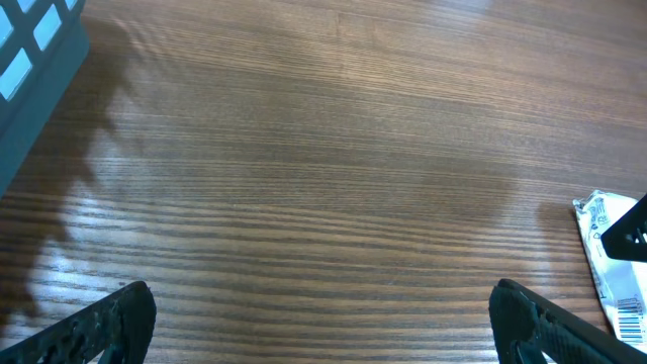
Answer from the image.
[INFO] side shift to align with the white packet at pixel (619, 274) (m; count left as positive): -0.20
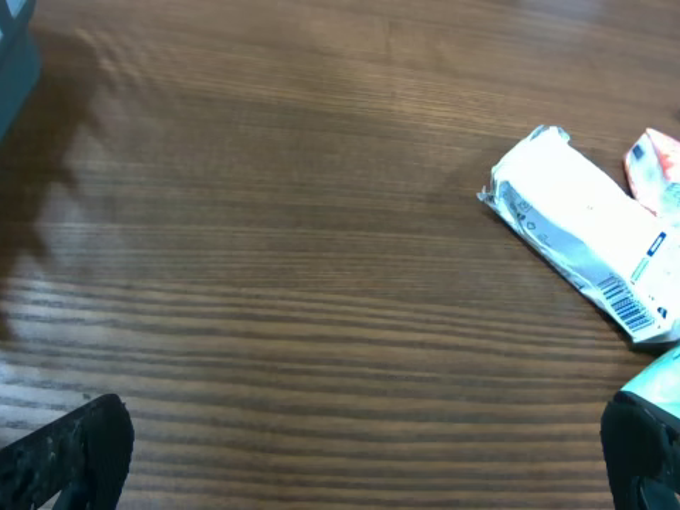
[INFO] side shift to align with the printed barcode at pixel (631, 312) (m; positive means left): -0.13
